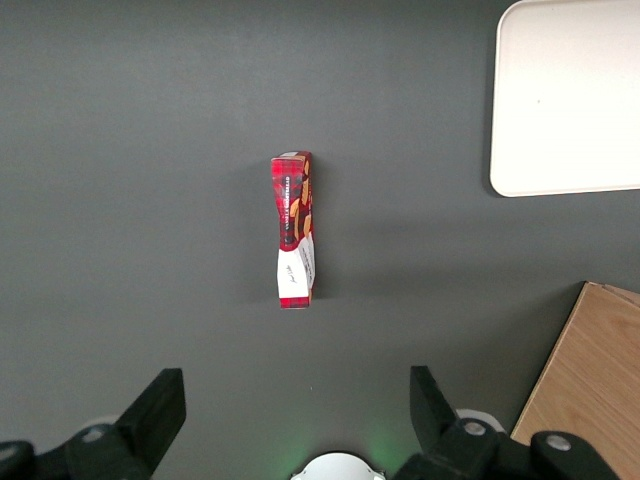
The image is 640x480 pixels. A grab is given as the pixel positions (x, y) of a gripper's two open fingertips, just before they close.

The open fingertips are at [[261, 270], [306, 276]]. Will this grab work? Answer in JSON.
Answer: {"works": false, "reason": "finger_hits_object"}

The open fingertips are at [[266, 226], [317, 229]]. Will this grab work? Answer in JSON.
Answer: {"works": true}

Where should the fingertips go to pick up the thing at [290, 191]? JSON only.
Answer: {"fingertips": [[266, 234], [317, 234]]}

